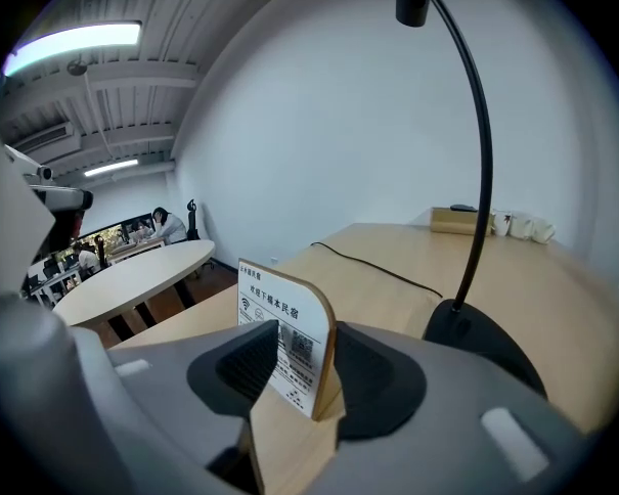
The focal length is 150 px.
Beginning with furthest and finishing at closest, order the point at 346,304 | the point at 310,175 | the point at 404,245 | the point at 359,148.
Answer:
1. the point at 310,175
2. the point at 359,148
3. the point at 404,245
4. the point at 346,304

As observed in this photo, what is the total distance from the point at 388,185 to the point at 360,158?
0.628ft

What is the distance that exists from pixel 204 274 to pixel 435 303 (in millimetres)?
2950

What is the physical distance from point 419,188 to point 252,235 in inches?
55.10

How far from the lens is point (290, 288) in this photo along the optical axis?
0.363ft

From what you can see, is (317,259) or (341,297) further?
(317,259)

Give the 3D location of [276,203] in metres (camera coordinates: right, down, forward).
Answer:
(-0.246, -0.335, 1.125)

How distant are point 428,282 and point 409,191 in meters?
0.525

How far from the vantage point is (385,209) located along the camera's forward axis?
0.691 meters

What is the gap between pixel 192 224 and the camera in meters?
2.122

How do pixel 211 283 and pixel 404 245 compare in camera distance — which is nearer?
pixel 404 245

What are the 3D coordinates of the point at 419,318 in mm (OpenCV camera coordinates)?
(151, 97, 175)

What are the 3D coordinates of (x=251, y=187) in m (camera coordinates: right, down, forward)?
(-0.508, -0.522, 1.253)

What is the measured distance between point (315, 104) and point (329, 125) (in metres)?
0.169

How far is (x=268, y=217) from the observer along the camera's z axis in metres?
1.237

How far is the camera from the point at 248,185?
4.155 ft

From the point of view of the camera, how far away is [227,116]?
3.718 feet

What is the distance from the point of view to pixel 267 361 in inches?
3.44

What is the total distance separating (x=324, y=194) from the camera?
2.843ft

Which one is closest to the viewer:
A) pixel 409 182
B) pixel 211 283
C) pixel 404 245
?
pixel 404 245

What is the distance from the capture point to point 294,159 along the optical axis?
2.961 feet

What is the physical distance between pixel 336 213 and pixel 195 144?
94.38 inches

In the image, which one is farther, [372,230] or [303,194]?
[303,194]
